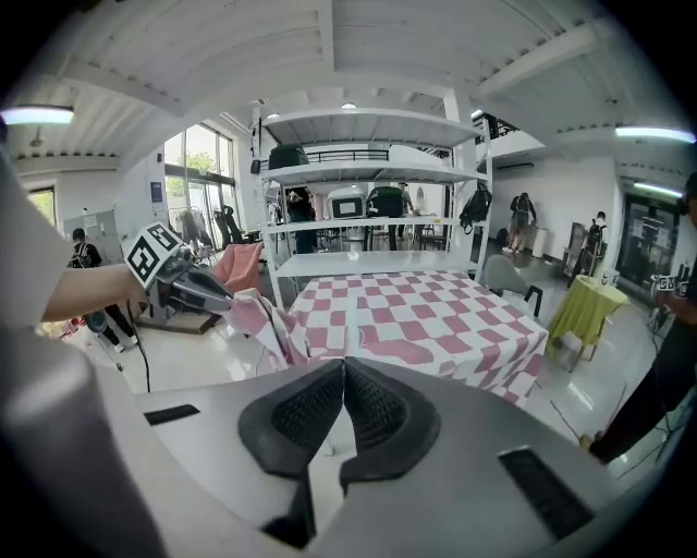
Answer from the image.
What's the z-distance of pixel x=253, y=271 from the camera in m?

1.60

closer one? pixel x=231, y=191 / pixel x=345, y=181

pixel x=345, y=181

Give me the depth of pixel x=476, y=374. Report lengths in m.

0.32

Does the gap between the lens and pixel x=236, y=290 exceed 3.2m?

no

